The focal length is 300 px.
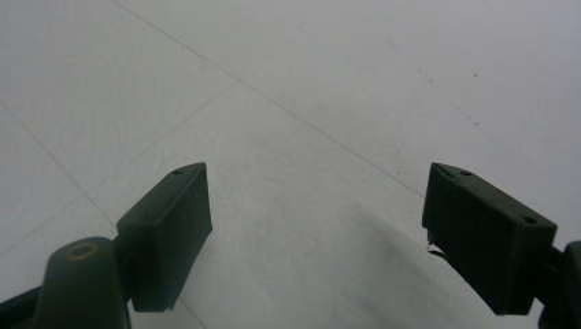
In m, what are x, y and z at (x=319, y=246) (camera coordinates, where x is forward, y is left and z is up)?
(0.118, -0.012, -0.032)

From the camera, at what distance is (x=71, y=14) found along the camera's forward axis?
19.5cm

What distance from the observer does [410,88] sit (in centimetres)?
16.4

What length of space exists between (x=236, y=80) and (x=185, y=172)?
0.091 m

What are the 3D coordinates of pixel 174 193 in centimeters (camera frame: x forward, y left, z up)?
(7.6, 2.9, -0.7)

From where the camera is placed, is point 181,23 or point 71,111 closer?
point 71,111

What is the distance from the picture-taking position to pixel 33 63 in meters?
0.169

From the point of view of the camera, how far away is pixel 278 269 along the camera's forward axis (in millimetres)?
113

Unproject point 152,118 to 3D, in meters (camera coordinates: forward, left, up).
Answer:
(0.150, 0.069, 0.024)

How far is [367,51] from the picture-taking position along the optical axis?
18.0 cm

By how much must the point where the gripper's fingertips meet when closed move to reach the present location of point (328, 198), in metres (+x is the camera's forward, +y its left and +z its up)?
(0.017, -0.008, -0.006)

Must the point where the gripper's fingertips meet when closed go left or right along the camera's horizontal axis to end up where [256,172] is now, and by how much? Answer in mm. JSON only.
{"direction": "left", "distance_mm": 24}

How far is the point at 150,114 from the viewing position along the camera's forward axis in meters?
0.151

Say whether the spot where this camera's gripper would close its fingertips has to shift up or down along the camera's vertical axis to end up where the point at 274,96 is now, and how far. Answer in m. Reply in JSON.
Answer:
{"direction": "up", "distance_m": 0.045}

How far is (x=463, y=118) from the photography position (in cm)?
15.4

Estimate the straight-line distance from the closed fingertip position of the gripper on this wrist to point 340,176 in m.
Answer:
0.027

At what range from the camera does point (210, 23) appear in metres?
0.191

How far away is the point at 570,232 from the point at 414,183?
0.213ft

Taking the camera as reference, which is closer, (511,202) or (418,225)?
(511,202)

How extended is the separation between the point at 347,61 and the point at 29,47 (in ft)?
0.622

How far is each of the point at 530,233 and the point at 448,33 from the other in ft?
0.563

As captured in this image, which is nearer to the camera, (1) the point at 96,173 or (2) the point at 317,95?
(1) the point at 96,173

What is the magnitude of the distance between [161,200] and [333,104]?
108 millimetres

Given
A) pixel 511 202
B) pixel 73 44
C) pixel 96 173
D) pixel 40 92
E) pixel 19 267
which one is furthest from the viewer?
pixel 73 44

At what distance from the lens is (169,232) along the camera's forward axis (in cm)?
6.9

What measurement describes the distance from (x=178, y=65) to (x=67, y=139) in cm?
6.9

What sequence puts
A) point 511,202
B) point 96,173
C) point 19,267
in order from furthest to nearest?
point 96,173 > point 19,267 > point 511,202
